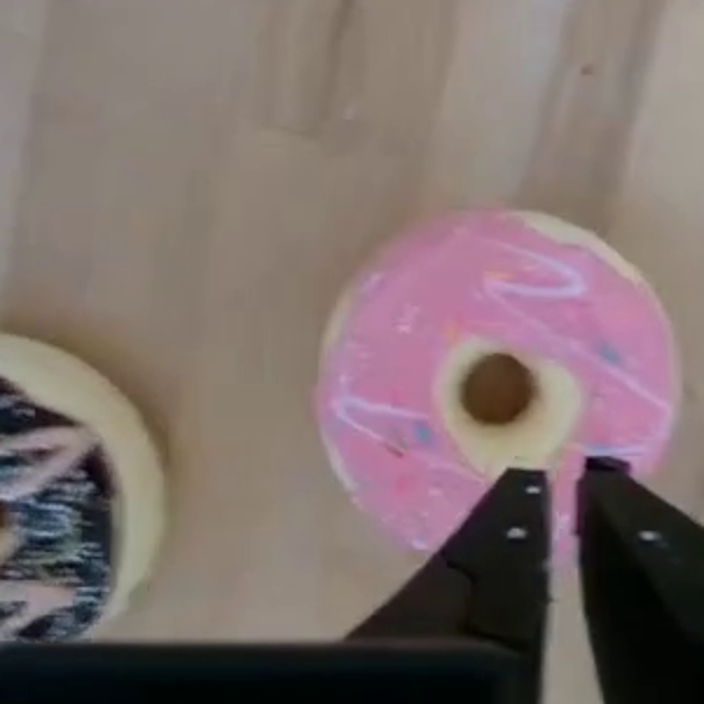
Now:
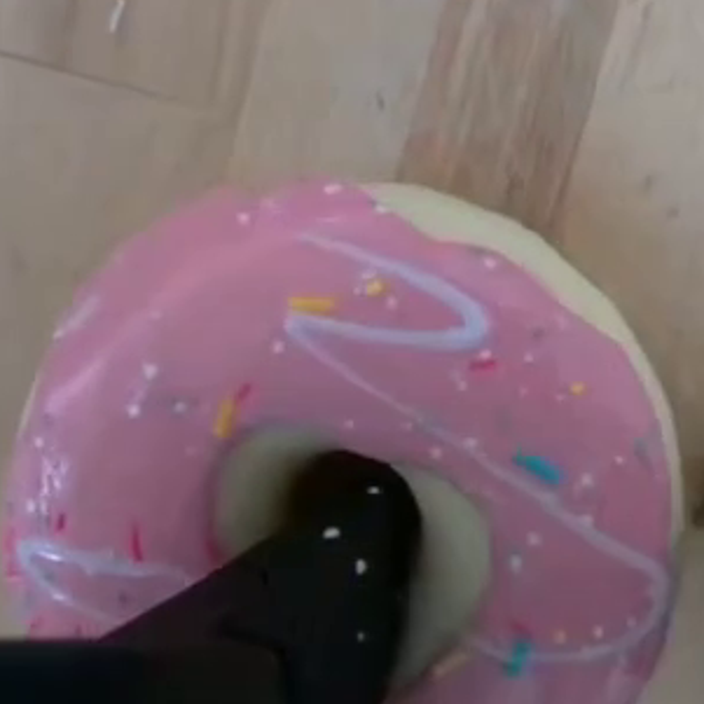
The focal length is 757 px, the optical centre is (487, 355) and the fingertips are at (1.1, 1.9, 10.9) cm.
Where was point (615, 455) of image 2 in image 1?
[648, 348]
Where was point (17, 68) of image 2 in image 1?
[294, 137]
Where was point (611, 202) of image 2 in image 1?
[639, 212]
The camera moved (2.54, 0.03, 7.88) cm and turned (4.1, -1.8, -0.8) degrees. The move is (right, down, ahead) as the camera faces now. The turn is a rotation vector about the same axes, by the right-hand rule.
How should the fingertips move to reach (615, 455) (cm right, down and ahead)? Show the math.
Match in image 1: (648, 348)
Lens distortion: small
Without the rotation = (648, 348) rotated by (-4.1, 1.8, 0.8) degrees = (673, 405)
Parallax in x = 673 - 615 = 58 px
Pixels from centre = 673 - 487 = 186 px
Depth = (focal length · move right - pixels from centre · move ahead) / parallax = (757 · 2.54 - 186 · 7.88) / 58 = (1922.78 - 1465.68) / 58 = 457.1 / 58 = 7.9 cm
Right of the camera = (x - centre x) · depth / focal length = (615 - 487) · 7.9 / 757 = 1.3 cm
Down from the camera = (y - centre y) · depth / focal length = (455 - 355) · 7.9 / 757 = 1.0 cm
From the fingertips = (right, down, depth) - fingertips = (1.3, 1.0, 7.9) - (1.1, 1.9, 10.9) = (0.2, -0.9, -3.0) cm
Between the fingers? no
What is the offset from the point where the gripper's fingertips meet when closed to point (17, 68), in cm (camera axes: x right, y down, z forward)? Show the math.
Match in image 1: (294, 137)
Lens distortion: small
Without the rotation = (294, 137) rotated by (-4.1, 1.8, 0.8) degrees = (325, 194)
Parallax in x = 325 - 17 = 308 px
Pixels from centre = 325 - 487 = -162 px
Depth = (focal length · move right - pixels from centre · move ahead) / parallax = (757 · 2.54 - (-162) · 7.88) / 308 = (1922.78 - (-1276.56)) / 308 = 3199.34 / 308 = 10.4 cm
Right of the camera ≈ -6.6 cm
Down from the camera ≈ -4.0 cm
From the fingertips = (right, down, depth) - fingertips = (-6.6, -4.0, 10.4) - (1.1, 1.9, 10.9) = (-7.7, -5.9, -0.5) cm
Between the fingers? no
